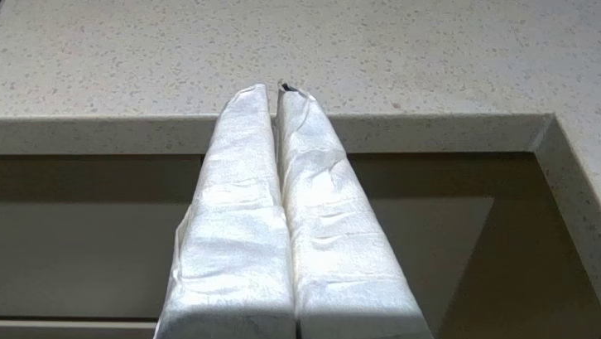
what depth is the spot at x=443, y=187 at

It's 442 mm away.

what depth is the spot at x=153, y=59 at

It's 357 mm away.

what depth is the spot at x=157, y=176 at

It's 386 mm away.

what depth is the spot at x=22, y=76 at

It's 337 mm away.

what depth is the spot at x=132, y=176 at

It's 384 mm away.

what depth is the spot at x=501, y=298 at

It's 524 mm away.

